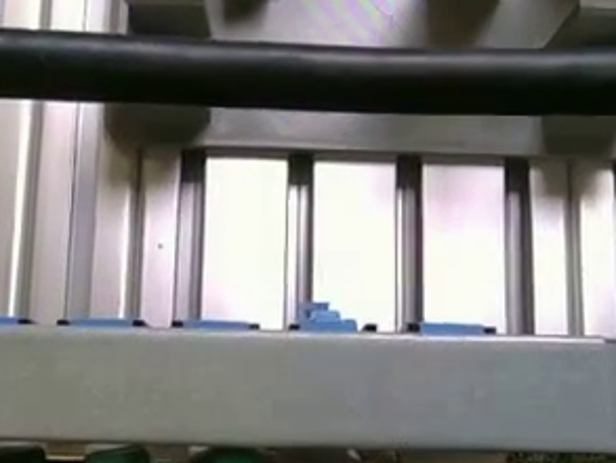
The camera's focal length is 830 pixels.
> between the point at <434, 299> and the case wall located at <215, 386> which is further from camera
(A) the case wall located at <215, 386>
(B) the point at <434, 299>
B
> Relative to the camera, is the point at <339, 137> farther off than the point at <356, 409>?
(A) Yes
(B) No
A
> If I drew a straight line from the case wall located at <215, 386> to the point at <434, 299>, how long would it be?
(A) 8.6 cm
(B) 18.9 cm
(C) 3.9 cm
B
